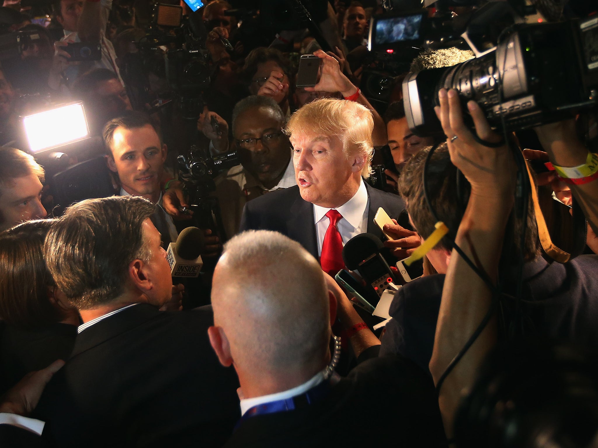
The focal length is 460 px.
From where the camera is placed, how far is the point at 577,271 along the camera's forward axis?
4.04 feet

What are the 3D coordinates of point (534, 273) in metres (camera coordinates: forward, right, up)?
(1.21, 0.62, -0.13)

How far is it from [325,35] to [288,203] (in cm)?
190

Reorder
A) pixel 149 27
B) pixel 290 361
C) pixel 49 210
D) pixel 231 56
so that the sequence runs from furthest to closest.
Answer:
1. pixel 231 56
2. pixel 149 27
3. pixel 49 210
4. pixel 290 361

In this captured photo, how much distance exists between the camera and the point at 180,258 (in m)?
2.55

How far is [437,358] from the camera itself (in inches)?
44.0

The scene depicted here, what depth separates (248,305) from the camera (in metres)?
1.05

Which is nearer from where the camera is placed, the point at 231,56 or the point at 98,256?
the point at 98,256

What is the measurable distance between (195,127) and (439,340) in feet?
9.57

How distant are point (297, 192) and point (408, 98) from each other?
1.44m

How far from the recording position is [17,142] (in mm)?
3139

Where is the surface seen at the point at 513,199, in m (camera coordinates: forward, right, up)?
(1.10, 0.52, 0.06)

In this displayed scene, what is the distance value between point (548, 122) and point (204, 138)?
3245 millimetres

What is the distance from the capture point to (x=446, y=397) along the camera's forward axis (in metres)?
1.10

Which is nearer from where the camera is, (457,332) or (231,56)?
(457,332)

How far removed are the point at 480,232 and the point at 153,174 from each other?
251cm

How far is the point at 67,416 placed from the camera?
4.61 feet

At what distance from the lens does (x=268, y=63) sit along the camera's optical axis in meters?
3.78

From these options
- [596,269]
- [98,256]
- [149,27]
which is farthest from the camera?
[149,27]

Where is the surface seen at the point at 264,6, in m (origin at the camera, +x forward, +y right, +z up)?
(3.81, -0.29, 1.81)

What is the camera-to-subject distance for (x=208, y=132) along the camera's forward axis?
373 cm

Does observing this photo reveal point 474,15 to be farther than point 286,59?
No

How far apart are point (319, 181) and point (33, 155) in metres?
1.85
